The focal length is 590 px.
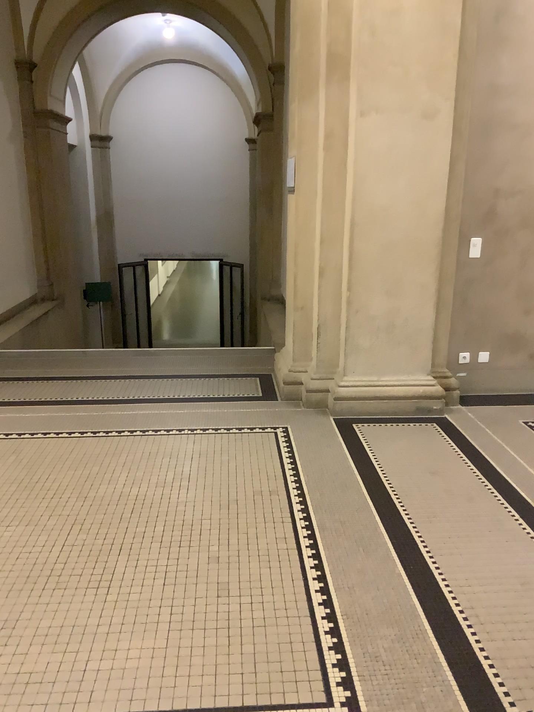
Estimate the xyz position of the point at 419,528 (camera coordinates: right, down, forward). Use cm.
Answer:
(74, 87, 284)

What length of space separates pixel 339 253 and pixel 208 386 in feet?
5.13

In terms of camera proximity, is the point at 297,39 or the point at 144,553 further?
the point at 297,39

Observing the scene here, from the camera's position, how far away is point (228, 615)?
7.43ft

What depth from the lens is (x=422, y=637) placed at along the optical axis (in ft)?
7.05

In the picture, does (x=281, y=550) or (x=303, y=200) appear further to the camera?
(x=303, y=200)

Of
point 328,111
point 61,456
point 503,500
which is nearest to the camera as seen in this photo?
point 503,500

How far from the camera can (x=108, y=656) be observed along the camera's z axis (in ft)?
6.74

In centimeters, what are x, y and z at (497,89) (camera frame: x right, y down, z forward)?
(164, -183, 418)

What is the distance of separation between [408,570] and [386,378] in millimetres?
1944

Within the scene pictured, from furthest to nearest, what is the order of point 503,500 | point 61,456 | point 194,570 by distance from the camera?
point 61,456, point 503,500, point 194,570

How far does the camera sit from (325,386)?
4398mm

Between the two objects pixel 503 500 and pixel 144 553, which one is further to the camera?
pixel 503 500

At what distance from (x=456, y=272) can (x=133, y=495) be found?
2819mm

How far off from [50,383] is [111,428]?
43.5 inches

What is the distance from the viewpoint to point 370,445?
3.79 meters

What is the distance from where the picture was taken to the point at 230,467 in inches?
137

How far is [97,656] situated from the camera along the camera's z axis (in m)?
2.06

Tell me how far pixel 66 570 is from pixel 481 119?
12.7 ft

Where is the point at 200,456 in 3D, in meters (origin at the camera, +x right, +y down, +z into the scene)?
(-0.40, 0.66, 3.64)

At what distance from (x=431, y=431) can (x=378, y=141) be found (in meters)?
1.96

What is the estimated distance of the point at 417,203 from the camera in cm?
403

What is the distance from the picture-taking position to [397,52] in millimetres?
3746
